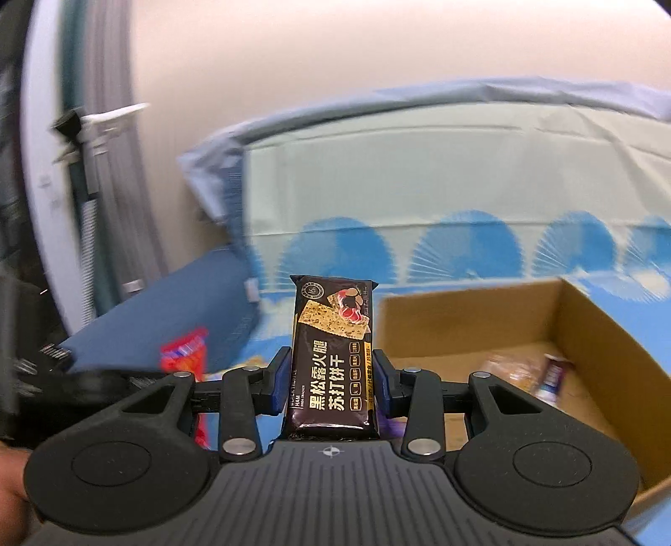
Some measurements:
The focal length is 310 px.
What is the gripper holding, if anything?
a dark snack packet
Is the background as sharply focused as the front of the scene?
No, the background is soft and blurry while the gripper and the item in its jaws look sharper.
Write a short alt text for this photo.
A black gripper holds up a dark snack packet beside an open cardboard box, with blue and white fabric behind.
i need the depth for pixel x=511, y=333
40.8 cm
